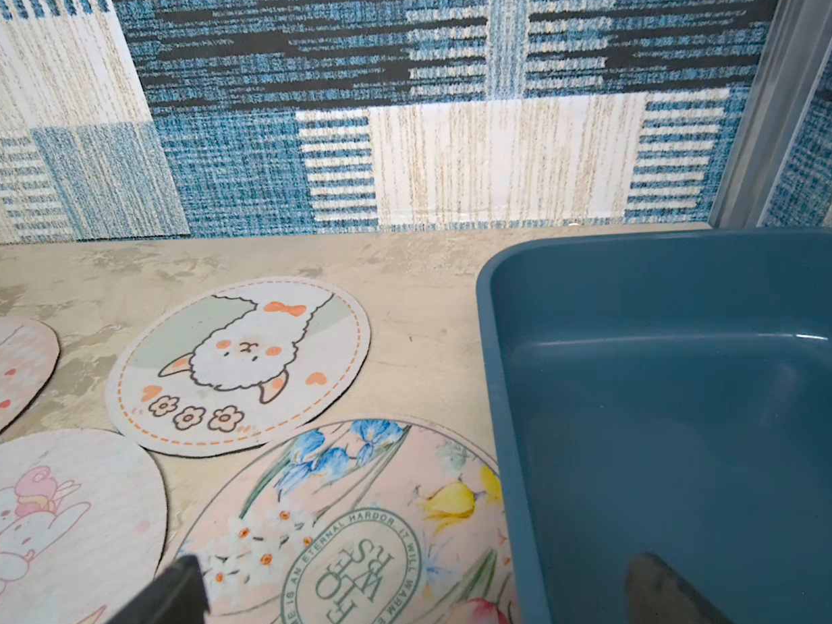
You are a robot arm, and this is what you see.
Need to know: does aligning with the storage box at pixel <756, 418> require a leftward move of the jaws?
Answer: no
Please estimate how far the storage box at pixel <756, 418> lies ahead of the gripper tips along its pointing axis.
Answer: ~14.7 centimeters
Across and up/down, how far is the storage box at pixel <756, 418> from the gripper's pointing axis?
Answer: 19.0 centimeters to the right, 6.9 centimeters down
